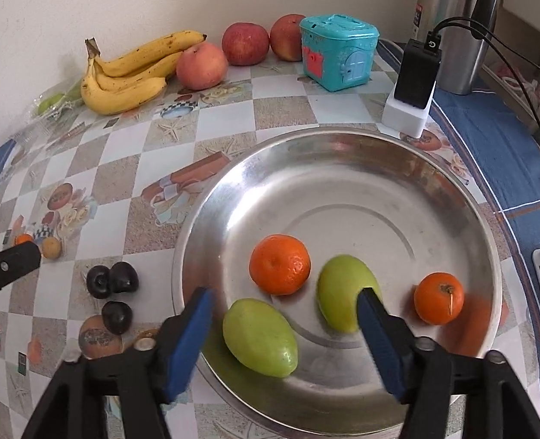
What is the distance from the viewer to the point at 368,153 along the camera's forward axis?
0.21 metres

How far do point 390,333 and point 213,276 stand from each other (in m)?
0.13

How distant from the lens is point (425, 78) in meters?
0.20

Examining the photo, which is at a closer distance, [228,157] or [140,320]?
[140,320]

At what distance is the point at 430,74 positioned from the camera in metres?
0.19

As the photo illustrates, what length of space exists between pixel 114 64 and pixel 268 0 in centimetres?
27.5

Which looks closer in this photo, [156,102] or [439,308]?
[439,308]

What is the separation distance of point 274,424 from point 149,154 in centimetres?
27.7

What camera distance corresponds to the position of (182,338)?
0.256 feet

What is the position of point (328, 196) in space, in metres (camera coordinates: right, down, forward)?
(0.050, -0.019, 0.218)

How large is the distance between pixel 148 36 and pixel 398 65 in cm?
43.2

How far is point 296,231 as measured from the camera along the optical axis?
0.21 metres

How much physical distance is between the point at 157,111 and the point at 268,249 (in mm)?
269

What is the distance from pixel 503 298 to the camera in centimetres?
14.9

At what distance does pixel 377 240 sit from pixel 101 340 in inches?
9.53

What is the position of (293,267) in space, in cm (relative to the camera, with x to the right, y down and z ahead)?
(1.4, 2.9, 15.8)

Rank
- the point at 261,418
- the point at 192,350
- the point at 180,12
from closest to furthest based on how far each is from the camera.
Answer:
the point at 192,350
the point at 261,418
the point at 180,12

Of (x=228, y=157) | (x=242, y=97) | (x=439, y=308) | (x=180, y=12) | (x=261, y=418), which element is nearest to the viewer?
(x=261, y=418)

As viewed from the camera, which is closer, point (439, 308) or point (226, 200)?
point (439, 308)

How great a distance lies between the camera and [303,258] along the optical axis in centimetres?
16.1

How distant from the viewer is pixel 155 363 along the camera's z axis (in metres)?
0.07

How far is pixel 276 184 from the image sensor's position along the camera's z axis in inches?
8.74

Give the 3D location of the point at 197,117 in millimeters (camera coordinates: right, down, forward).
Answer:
(-87, -122, 292)
